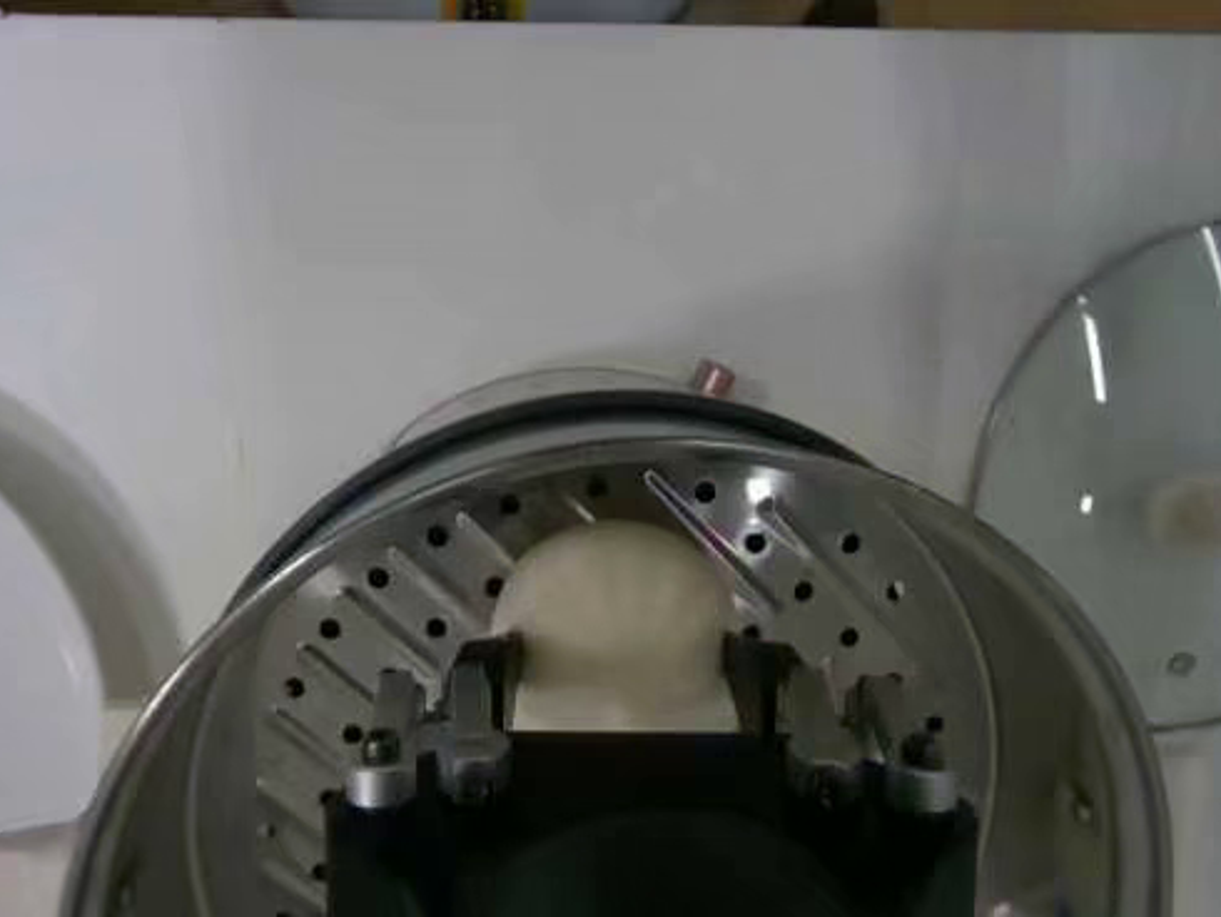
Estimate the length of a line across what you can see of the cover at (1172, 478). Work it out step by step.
Actual span ≈ 27.8 cm
Opposite edges: (1172, 232), (1172, 728)
Apparent span = 728 − 232 = 496 px
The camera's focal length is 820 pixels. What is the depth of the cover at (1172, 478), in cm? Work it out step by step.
Distance = focal length × actual span / apparent span = 820 × 27.8 / 496 = 46.0 cm
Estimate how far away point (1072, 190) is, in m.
0.40
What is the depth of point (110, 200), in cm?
35.0
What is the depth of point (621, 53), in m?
0.36
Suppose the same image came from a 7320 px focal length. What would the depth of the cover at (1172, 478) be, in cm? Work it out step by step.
Distance = focal length × actual span / apparent span = 7320 × 27.8 / 496 = 410.3 cm
